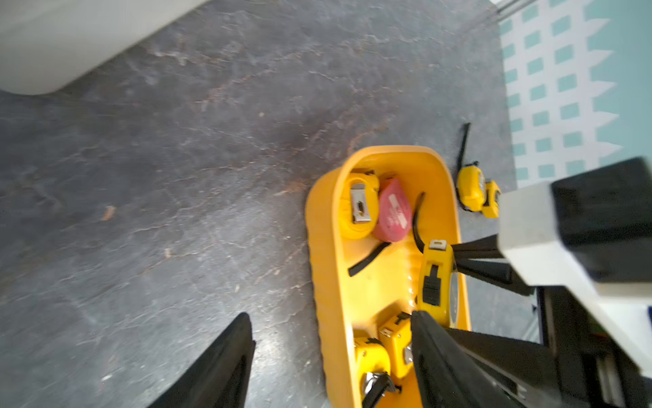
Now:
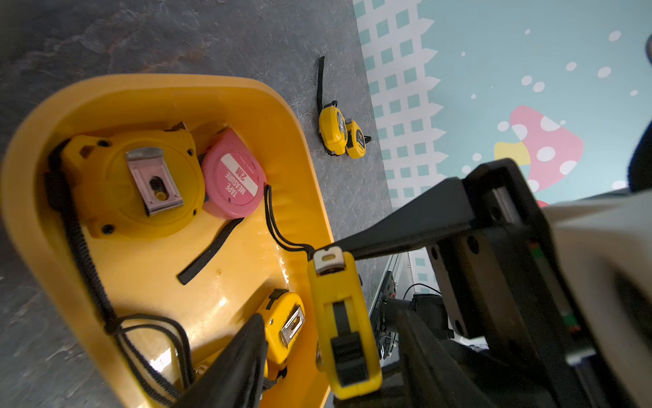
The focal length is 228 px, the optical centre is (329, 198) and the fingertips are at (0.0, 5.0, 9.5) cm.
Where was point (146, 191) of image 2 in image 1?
[355, 208]
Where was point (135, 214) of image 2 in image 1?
[348, 220]
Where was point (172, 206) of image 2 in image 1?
[364, 221]
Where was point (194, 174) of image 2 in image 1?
[375, 204]
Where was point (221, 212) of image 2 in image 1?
[381, 234]
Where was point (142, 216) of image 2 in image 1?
[350, 222]
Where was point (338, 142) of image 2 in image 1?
[475, 199]
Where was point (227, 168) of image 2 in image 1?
[391, 204]
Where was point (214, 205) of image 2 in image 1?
[379, 228]
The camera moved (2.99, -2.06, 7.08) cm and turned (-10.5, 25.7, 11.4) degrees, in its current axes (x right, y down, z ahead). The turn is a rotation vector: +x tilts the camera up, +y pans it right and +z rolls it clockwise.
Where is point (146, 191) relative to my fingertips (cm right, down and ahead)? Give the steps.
In image 1: (355, 208)
Lens distortion: small
With the camera's turn undone = (355, 208) rotated by (10.5, -25.7, -11.4) degrees = (247, 170)
Disparity in x = 247 − 146 = 101 px
Pixels from centre = 247 − 329 = -82 px
Depth = (focal length × move right − pixels from centre × move ahead) / disparity = (228 × 2.99 − (-82) × 7.08) / 101 = (681.72 − (-580.56)) / 101 = 1262.28 / 101 = 12.5 cm
Right of the camera = (x − centre x) × depth / focal length = (146 − 329) × 12.5 / 228 = -10.0 cm
Down from the camera = (y − centre y) × depth / focal length = (191 − 198) × 12.5 / 228 = -0.4 cm
Offset = (right, down, depth) − fingertips = (-10.0, -0.4, 12.5) − (0.0, 5.0, 9.5) = (-10.0, -5.4, 3.0) cm
Between the fingers? no
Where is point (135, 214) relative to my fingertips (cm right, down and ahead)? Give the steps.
In image 1: (348, 220)
Lens distortion: small
With the camera's turn undone = (348, 220) rotated by (10.5, -25.7, -11.4) degrees = (242, 184)
Disparity in x = 242 − 135 = 107 px
Pixels from centre = 242 − 329 = -87 px
Depth = (focal length × move right − pixels from centre × move ahead) / disparity = (228 × 2.99 − (-87) × 7.08) / 107 = (681.72 − (-615.96)) / 107 = 1297.68 / 107 = 12.1 cm
Right of the camera = (x − centre x) × depth / focal length = (135 − 329) × 12.1 / 228 = -10.3 cm
Down from the camera = (y − centre y) × depth / focal length = (214 − 198) × 12.1 / 228 = 0.8 cm
Offset = (right, down, depth) − fingertips = (-10.3, 0.8, 12.1) − (0.0, 5.0, 9.5) = (-10.3, -4.2, 2.6) cm
Between the fingers? no
